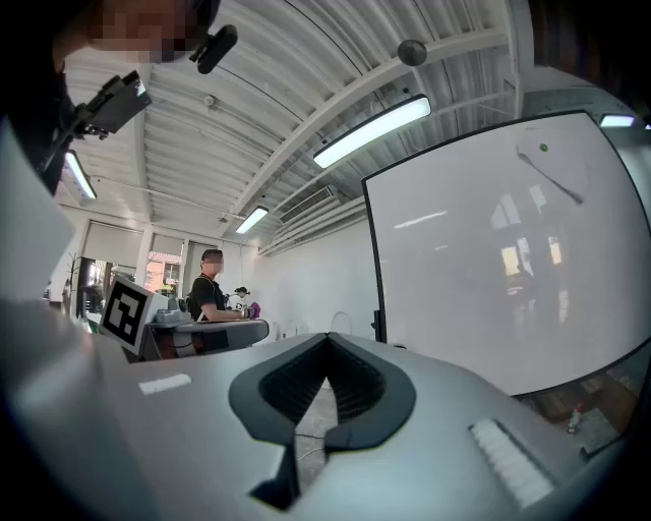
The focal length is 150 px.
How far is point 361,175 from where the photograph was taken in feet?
6.710

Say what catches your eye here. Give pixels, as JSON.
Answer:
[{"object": "board", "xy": [489, 274]}]

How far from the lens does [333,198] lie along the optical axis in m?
2.221

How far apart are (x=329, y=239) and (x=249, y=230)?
2.042 m

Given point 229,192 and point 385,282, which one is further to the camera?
point 229,192

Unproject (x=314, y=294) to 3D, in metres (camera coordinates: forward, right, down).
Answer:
(3.065, -0.248, 0.737)

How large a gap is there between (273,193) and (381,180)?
221.6cm

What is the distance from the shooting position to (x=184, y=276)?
2893mm

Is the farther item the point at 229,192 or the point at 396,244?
the point at 229,192

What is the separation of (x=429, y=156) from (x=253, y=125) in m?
1.712

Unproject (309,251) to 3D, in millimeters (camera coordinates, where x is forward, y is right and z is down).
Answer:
(3352, -381, -146)

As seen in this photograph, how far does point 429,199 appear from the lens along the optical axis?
456 mm

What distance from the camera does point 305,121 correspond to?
1207mm

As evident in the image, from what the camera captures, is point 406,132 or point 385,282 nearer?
point 385,282

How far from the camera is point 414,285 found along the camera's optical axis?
1.514 ft

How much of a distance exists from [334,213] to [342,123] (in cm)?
131.1

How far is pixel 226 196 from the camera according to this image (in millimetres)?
2286

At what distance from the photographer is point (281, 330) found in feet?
11.789
